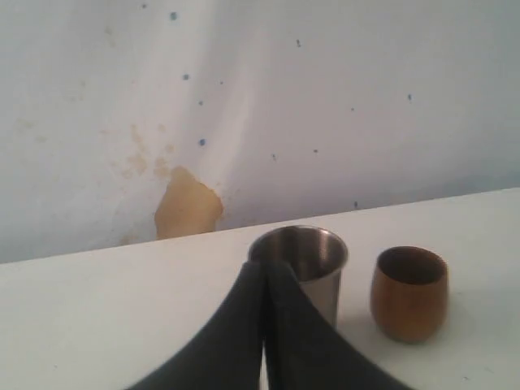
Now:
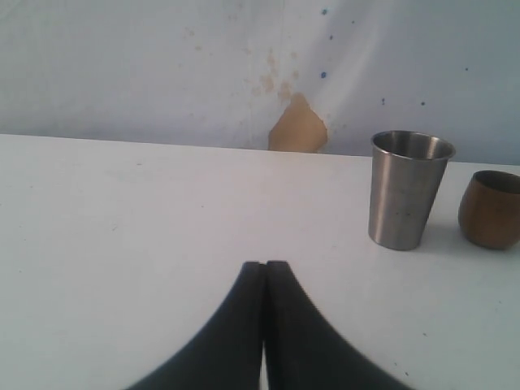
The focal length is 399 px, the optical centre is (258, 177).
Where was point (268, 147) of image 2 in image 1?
[156, 233]
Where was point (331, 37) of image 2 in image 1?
[200, 103]
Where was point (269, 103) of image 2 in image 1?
[146, 184]
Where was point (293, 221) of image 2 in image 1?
hidden
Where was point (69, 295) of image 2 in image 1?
out of view
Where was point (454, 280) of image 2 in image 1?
out of view
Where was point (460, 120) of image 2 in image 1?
[355, 164]
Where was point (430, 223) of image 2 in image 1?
[343, 317]
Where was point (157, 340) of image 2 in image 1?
out of view
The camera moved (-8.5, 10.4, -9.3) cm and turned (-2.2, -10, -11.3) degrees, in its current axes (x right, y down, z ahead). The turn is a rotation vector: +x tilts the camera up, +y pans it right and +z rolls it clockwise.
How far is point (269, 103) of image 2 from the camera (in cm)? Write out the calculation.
Same point in image 1: (146, 184)
Lens distortion: small
Corrected for the turn = (146, 184) rotated by (2.2, 10, 11.3) degrees = (220, 154)
Shift in y = 154 − 103 = 51 px
Pixels from centre = 154 − 177 = -23 px
Depth = (focal length × move down − pixels from centre × move ahead) ÷ shift = (399 × 10.4 − (-23) × (-9.3)) ÷ 51 = (4149.6 − 213.9) ÷ 51 = 3935.7 ÷ 51 = 77.2 cm
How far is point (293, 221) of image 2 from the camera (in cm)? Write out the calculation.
Same point in image 1: hidden, so can't triangulate
Estimated depth ≈ 53.3 cm
